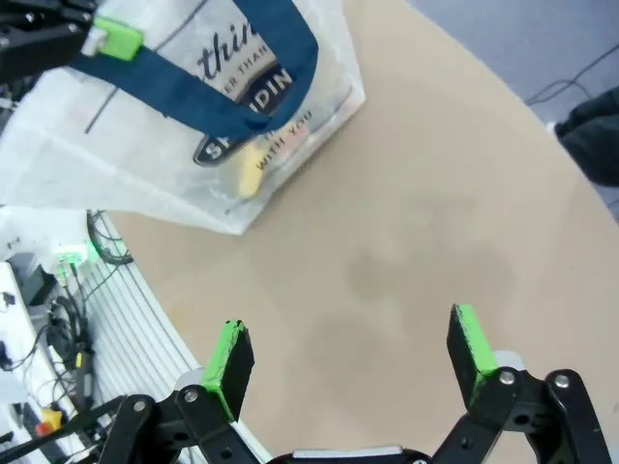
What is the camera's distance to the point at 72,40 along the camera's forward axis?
137 mm

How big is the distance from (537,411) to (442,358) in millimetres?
351

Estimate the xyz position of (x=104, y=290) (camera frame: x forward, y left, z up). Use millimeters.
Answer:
(647, 444, -110)

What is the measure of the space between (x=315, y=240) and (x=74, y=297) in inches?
23.64

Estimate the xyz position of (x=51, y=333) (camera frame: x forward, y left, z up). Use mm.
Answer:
(670, 648, -235)

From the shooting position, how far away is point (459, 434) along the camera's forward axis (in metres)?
0.070

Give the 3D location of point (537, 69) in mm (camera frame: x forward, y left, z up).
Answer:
(1092, -892, 680)

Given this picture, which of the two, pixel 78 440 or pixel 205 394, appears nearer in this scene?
pixel 205 394

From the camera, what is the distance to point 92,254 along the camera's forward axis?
659 mm

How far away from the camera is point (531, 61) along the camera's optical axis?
109.8cm

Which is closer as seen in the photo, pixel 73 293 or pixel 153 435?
pixel 153 435

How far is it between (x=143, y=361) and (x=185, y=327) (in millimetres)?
224

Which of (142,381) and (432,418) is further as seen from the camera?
(142,381)

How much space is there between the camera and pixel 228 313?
47.0 centimetres

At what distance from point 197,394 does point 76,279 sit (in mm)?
756

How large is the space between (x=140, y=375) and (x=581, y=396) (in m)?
0.724

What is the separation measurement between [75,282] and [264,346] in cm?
51.6

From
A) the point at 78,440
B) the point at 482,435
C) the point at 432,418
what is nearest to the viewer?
the point at 482,435

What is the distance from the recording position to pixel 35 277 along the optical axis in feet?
2.069

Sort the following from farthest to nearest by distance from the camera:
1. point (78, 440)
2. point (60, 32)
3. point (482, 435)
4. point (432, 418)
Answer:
point (78, 440) > point (432, 418) > point (60, 32) > point (482, 435)

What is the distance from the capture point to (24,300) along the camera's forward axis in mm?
652

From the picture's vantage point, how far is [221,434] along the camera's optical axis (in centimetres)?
8.1

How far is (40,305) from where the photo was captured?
2.223 feet
